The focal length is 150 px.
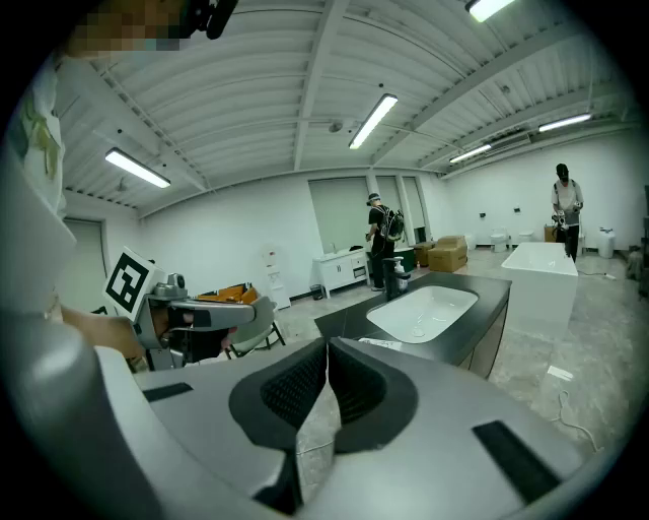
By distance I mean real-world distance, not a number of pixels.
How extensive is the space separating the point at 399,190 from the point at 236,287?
492.8cm

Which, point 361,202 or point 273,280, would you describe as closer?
point 273,280

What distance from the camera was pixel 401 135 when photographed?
238.9 cm

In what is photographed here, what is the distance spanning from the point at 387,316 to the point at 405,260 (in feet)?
10.462

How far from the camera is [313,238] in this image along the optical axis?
335.9cm

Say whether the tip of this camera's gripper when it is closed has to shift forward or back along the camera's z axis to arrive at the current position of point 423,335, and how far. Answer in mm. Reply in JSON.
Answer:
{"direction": "forward", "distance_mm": 461}

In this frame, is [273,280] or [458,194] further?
[458,194]

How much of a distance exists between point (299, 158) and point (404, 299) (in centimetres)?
299.7

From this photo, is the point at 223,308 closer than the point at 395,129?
Yes

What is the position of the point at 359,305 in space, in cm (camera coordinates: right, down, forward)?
(15.8, 21.3, 71.5)

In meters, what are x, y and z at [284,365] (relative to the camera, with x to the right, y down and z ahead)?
(-0.021, 0.053, 0.067)

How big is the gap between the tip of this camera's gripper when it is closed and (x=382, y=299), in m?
0.685

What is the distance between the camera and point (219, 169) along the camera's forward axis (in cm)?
237.3

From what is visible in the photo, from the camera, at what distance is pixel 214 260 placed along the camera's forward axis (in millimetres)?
2850

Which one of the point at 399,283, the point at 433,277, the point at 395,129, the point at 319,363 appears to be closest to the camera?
the point at 319,363

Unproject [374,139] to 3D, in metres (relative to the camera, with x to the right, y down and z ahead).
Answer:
(1.002, -2.540, 2.639)

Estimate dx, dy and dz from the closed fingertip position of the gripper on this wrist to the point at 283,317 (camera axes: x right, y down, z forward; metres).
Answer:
(-0.782, 0.973, 2.530)

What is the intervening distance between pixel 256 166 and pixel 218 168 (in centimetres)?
75.5

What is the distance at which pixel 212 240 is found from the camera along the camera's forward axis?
2827 millimetres

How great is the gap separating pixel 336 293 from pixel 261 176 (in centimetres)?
299.3

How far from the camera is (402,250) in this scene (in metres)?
3.431

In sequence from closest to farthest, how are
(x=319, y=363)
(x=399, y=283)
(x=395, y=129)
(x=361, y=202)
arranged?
(x=319, y=363) < (x=399, y=283) < (x=395, y=129) < (x=361, y=202)

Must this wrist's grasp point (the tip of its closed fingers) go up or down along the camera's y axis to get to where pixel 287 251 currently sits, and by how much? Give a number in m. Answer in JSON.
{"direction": "up", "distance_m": 0.259}

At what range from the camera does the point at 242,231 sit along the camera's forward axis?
298.2 centimetres

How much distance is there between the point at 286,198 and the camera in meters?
3.178

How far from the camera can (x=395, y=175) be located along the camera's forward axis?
12.979 feet

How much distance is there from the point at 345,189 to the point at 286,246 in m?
2.040
